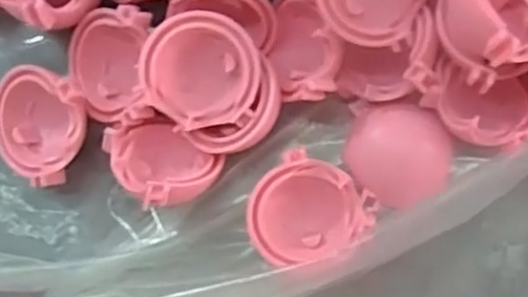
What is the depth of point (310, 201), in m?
0.168
